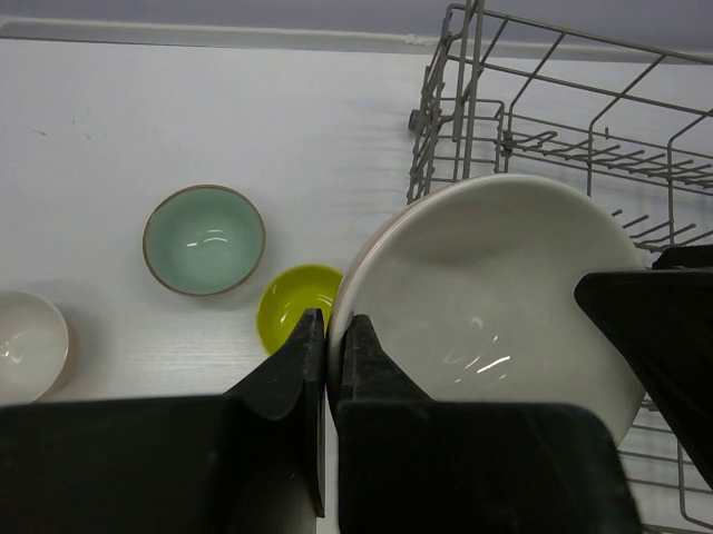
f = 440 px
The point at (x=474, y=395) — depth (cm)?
18.2 cm
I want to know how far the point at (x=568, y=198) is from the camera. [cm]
14.0 cm
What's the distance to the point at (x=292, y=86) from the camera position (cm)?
56.9 cm
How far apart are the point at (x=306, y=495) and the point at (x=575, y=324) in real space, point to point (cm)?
13.4 cm
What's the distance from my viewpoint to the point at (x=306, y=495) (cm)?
7.7 cm
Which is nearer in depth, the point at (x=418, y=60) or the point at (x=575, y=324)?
The point at (x=575, y=324)
